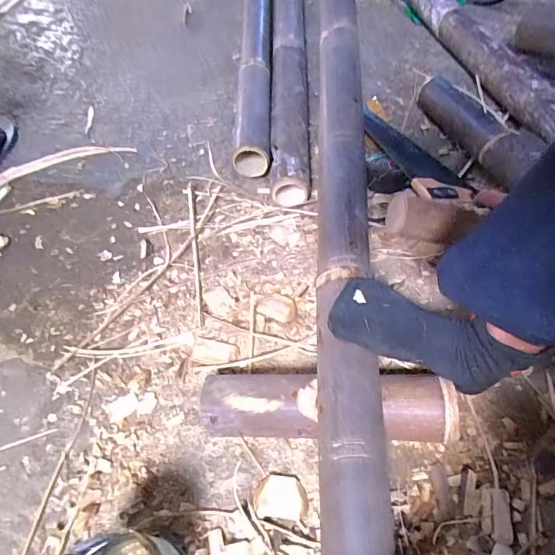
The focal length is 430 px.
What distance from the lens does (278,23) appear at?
112.5 centimetres

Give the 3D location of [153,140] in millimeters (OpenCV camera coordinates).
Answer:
(-248, -274, 904)

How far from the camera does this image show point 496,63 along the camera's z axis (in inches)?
32.47

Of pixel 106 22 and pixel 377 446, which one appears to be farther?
pixel 106 22

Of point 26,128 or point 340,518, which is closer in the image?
point 340,518

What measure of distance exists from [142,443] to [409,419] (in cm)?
33.8

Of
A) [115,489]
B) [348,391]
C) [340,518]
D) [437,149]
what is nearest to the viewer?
[340,518]

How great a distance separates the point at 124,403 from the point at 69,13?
3.625 feet

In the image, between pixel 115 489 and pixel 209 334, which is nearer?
pixel 115 489

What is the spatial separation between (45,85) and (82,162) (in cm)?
30.8

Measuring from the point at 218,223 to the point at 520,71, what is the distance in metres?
0.62

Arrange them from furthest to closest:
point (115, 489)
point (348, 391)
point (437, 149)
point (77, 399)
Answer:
point (437, 149) > point (77, 399) > point (115, 489) > point (348, 391)

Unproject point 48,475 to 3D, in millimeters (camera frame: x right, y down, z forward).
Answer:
(-289, 253, 552)

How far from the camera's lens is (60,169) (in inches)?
34.68

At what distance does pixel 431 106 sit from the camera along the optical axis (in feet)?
2.82

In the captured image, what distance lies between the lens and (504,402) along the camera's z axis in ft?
1.76

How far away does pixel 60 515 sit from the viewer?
0.52 meters

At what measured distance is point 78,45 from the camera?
112.8cm

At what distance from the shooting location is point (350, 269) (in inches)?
21.22

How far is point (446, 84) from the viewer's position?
87.4 centimetres

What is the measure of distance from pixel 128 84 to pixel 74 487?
85.6 centimetres

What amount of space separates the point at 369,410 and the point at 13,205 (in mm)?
758

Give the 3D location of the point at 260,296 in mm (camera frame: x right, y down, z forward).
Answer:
(-25, 31, 668)
